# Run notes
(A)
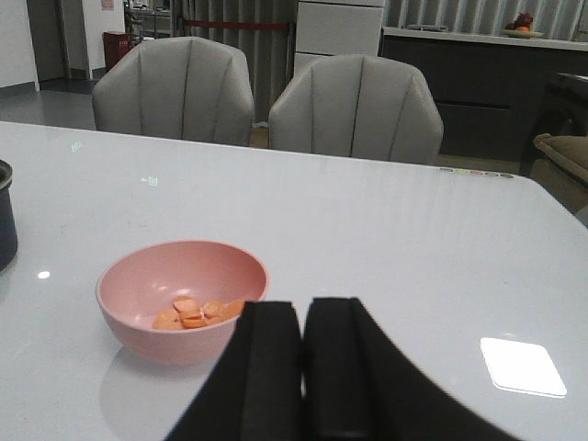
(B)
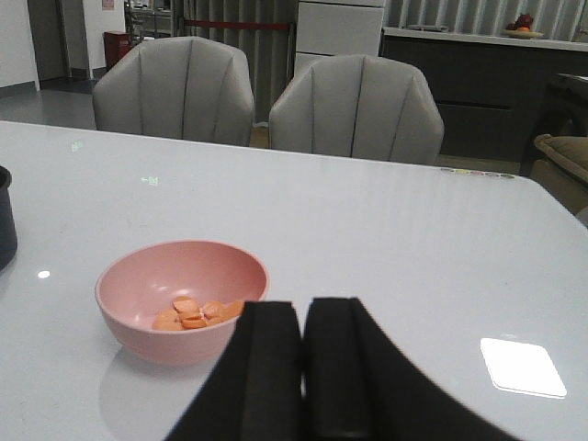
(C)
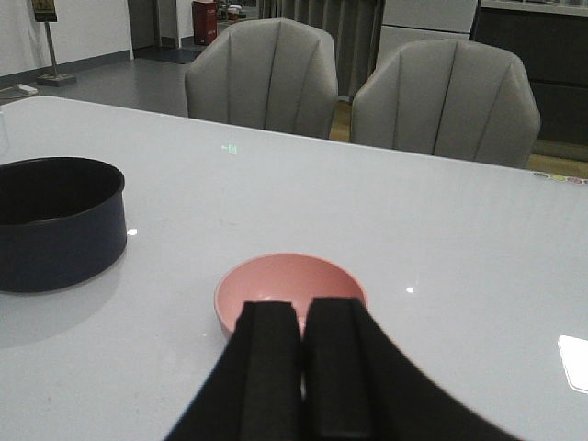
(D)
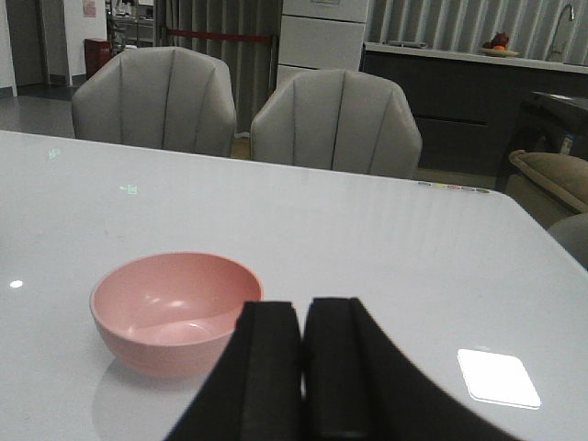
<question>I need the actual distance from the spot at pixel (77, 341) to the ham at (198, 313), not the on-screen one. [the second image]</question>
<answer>~10.0 cm</answer>
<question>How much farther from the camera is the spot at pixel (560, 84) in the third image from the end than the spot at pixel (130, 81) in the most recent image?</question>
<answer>52.1 cm</answer>
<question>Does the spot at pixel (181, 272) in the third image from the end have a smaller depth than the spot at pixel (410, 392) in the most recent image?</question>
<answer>no</answer>
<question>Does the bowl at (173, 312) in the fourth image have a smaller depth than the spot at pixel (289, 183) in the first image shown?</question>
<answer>yes</answer>
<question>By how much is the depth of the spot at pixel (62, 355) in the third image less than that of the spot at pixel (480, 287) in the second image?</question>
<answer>10.0 cm</answer>
